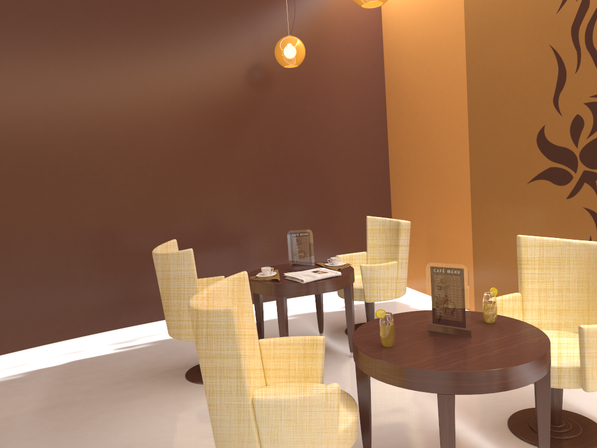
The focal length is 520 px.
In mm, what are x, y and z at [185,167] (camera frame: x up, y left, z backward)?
(566, 1135, -5203)

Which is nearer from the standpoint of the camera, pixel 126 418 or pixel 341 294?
pixel 126 418

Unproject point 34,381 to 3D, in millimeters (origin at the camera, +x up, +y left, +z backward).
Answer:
(-1227, 2065, -4038)

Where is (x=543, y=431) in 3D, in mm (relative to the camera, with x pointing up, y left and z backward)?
(-921, -1087, -2297)

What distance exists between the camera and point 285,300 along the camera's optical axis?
151 inches

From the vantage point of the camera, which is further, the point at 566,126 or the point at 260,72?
the point at 260,72

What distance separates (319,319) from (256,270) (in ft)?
2.45

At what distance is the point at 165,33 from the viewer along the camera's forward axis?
16.5ft

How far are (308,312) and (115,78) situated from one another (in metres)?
3.00

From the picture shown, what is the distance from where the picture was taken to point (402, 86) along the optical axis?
5565 mm

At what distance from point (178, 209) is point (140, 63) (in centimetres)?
144

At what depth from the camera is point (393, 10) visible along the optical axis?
559 centimetres

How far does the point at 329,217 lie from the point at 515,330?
354 centimetres

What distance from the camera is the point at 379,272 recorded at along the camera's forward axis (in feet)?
14.2

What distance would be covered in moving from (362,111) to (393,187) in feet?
3.09

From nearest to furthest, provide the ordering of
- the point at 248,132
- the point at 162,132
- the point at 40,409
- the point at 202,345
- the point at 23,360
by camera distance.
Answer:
the point at 202,345, the point at 40,409, the point at 23,360, the point at 162,132, the point at 248,132

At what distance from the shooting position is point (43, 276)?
4.60m

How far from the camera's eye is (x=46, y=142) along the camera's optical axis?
180 inches

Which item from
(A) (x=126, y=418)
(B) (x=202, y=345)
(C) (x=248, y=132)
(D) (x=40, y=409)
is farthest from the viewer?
(C) (x=248, y=132)

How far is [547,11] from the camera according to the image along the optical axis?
11.8ft

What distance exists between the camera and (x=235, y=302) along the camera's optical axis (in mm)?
2452

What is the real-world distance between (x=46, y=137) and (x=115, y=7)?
4.52 feet

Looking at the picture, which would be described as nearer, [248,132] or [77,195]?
[77,195]
